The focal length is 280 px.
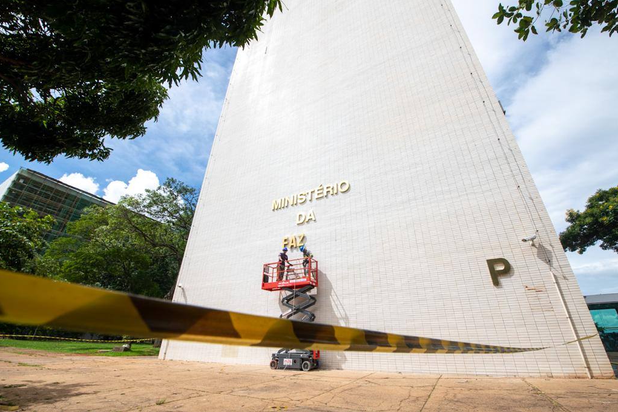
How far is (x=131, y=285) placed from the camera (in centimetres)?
1937

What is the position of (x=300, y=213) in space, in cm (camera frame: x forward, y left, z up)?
(969, 30, -28)

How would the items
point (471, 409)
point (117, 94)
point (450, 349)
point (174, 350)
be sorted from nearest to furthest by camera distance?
point (450, 349)
point (471, 409)
point (117, 94)
point (174, 350)

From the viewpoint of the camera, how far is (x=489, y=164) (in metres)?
7.15

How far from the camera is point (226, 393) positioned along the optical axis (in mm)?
4087

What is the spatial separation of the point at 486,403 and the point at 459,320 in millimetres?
3134

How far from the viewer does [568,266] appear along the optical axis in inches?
224

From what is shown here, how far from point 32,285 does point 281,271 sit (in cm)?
816

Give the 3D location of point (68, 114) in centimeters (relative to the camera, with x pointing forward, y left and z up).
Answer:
(482, 419, 160)

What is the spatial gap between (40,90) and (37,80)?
0.35 metres

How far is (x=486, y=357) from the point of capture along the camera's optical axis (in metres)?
5.87

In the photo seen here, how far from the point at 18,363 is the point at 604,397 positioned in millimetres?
11375

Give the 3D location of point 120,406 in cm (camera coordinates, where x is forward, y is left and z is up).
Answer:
(327, 223, -237)

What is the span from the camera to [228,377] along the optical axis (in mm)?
5774

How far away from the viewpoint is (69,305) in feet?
2.28

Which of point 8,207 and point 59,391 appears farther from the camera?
point 8,207

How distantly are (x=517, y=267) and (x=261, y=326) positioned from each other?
708 centimetres

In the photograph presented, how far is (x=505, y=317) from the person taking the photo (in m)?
5.91

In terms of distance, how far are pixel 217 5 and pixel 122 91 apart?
226 cm

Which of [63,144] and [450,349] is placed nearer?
[450,349]

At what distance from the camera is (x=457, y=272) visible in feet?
21.8

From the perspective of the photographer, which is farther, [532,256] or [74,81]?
[532,256]

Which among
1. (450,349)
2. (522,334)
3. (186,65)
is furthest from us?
(522,334)
